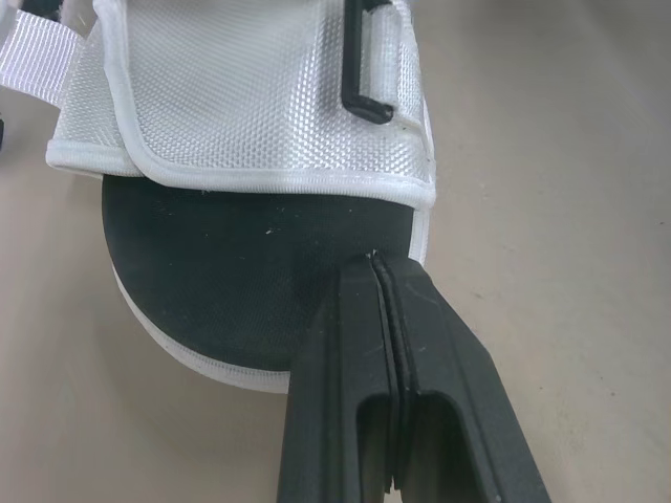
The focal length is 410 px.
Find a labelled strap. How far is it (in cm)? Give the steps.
Position in the image: (40, 47)
Edges: (24, 92), (49, 20)
Size in the image = √((49 − 24)² + (92 − 20)²) = 76 px
True size ≈ 2.6 cm
Distance = focal length × true size ÷ size in the image = 410 × 2.6 ÷ 76 = 14.0 cm
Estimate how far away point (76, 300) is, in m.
0.149
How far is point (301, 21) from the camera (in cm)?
10.3
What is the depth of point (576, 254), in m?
0.121
